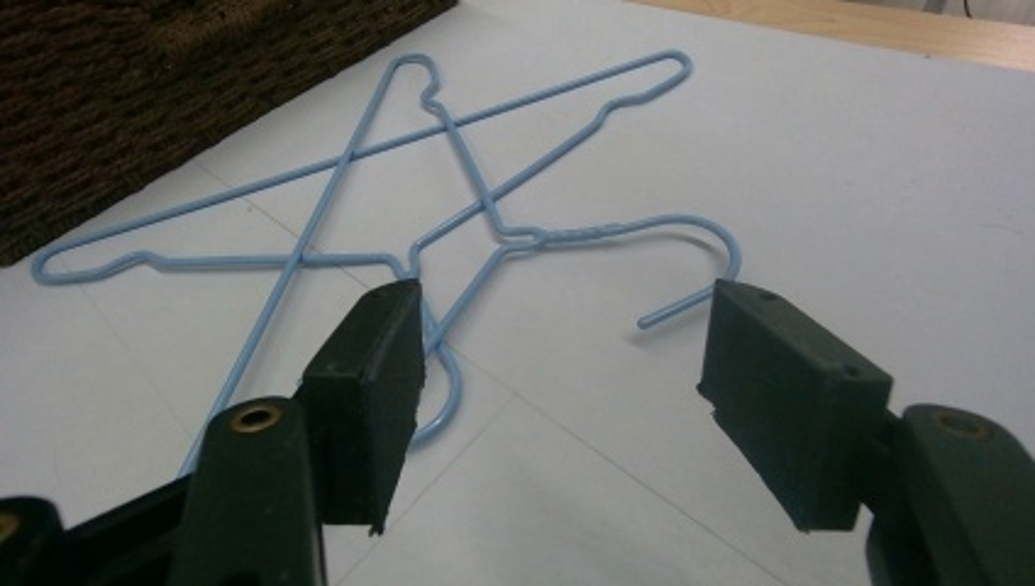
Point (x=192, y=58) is 5.0 cm above the tabletop.
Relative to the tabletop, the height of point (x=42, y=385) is 0.0 cm.
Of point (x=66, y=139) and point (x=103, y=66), point (x=103, y=66) is higher.
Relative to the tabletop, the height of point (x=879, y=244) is 0.0 cm.
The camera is 17.4 cm above the tabletop.
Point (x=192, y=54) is 5.2 cm above the tabletop.
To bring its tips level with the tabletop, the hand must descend 8.2 cm.
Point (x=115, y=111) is 4.4 cm above the tabletop.
